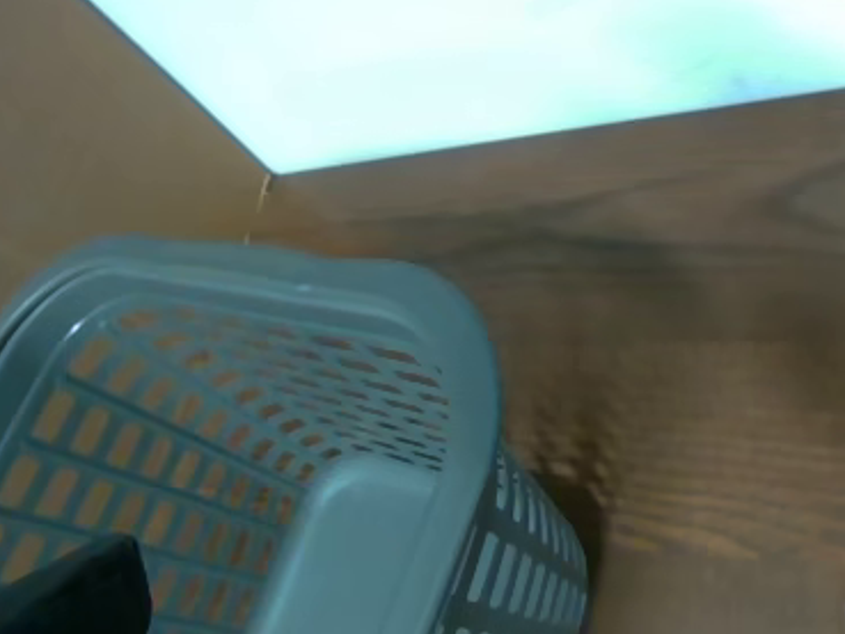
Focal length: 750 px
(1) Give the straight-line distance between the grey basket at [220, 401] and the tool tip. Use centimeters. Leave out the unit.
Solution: 41.2
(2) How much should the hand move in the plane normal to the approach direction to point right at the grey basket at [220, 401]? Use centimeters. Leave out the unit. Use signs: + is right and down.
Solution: (-17.2, 18.4)
